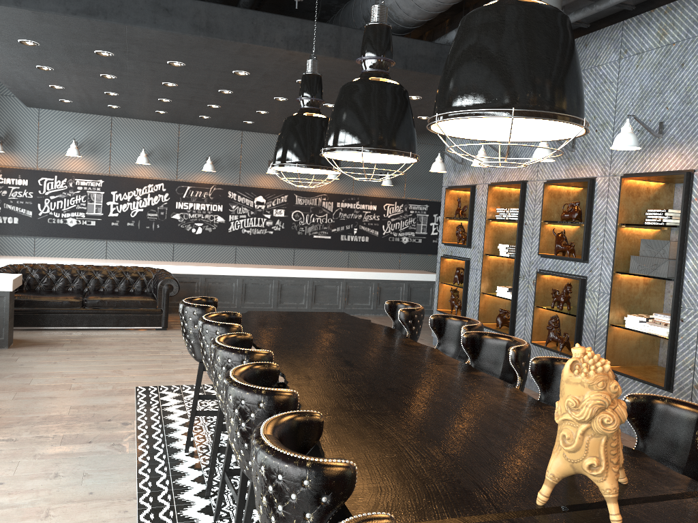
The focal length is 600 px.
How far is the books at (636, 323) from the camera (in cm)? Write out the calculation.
Edges: (625, 320), (647, 323)
Physical size ~ 20.3 cm
Apparent size = sqrt((647 - 625)**2 + (323 - 320)**2) = 22 px
Depth = focal length * physical size / apparent size = 600 * 20.3 / 22 = 553.6 cm
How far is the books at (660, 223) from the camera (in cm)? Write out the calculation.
Edges: (644, 222), (679, 222)
Physical size ~ 30.8 cm
Apparent size = 679 - 644 = 35 px
Depth = focal length * physical size / apparent size = 600 * 30.8 / 35 = 528.0 cm
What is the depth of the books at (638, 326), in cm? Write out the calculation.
Edges: (624, 326), (648, 327)
Physical size ~ 21.3 cm
Apparent size = sqrt((648 - 624)**2 + (327 - 326)**2) = 24 px
Depth = focal length * physical size / apparent size = 600 * 21.3 / 24 = 532.5 cm
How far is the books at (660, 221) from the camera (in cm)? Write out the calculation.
Edges: (644, 221), (679, 221)
Physical size ~ 30.7 cm
Apparent size = 679 - 644 = 35 px
Depth = focal length * physical size / apparent size = 600 * 30.7 / 35 = 526.3 cm
